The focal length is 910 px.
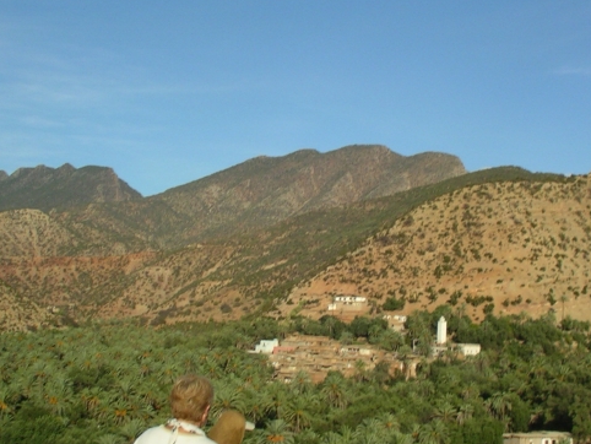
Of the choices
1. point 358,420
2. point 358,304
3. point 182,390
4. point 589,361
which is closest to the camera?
point 182,390

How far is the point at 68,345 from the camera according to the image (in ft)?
203

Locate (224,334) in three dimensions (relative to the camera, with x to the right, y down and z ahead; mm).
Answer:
(-5184, 8295, 67328)

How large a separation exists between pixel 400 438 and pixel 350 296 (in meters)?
42.1

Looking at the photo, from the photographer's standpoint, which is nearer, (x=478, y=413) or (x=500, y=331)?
(x=478, y=413)

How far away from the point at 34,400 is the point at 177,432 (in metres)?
43.7

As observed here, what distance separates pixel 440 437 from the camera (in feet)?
133

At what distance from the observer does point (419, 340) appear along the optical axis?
2516 inches

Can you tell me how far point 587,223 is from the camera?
3091 inches

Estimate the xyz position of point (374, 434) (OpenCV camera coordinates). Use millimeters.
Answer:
(3249, 8725, 37088)

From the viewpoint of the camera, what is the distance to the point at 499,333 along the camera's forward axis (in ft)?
209

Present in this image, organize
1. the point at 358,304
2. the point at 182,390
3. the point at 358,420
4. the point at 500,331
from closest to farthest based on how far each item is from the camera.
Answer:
the point at 182,390 < the point at 358,420 < the point at 500,331 < the point at 358,304

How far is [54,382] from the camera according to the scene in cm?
4696

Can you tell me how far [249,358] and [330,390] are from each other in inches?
414

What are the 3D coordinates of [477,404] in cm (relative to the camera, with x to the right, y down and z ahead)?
(934, 934, 4617)

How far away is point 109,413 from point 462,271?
3999 centimetres

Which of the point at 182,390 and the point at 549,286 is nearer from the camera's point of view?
the point at 182,390

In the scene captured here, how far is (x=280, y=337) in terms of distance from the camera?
6884 cm

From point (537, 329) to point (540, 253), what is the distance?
1294 cm

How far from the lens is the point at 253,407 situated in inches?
1681

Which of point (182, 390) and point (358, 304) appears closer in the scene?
point (182, 390)

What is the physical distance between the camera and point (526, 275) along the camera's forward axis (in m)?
72.1

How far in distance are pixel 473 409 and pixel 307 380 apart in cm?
992
